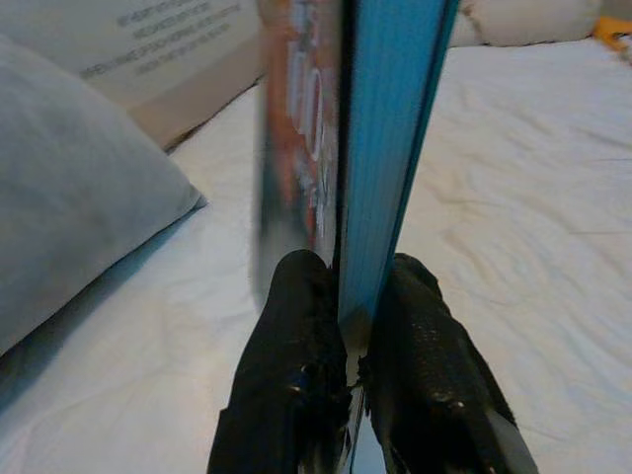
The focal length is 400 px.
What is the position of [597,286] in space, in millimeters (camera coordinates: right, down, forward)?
(247, 45, 351)

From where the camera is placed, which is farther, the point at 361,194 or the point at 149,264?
the point at 149,264

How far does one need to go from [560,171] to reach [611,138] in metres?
0.13

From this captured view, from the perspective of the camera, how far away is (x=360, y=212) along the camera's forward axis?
64 mm

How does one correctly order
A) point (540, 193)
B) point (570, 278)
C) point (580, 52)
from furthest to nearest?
1. point (580, 52)
2. point (540, 193)
3. point (570, 278)

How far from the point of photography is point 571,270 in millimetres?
369

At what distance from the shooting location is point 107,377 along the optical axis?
308mm

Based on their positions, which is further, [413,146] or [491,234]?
[491,234]

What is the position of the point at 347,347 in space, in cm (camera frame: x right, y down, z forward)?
(0.6, 2.2, 8.0)

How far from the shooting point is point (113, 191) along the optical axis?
348 millimetres

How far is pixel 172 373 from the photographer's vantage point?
12.08 inches

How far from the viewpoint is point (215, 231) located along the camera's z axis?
17.60 inches

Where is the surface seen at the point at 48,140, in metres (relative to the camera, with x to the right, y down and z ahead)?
(-0.209, -0.074, 0.316)

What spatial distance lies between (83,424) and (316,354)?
29.5 centimetres

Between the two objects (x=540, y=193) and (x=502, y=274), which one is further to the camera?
(x=540, y=193)

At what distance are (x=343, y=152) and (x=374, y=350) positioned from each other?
0.126 ft

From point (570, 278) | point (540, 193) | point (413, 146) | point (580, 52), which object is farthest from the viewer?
point (580, 52)

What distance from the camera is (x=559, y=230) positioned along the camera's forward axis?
16.30 inches

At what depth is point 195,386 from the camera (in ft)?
0.97

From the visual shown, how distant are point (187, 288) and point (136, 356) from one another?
0.08 metres

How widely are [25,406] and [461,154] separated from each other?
54.3 centimetres

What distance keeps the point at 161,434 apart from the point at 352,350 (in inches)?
9.70

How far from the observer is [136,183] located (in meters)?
0.37
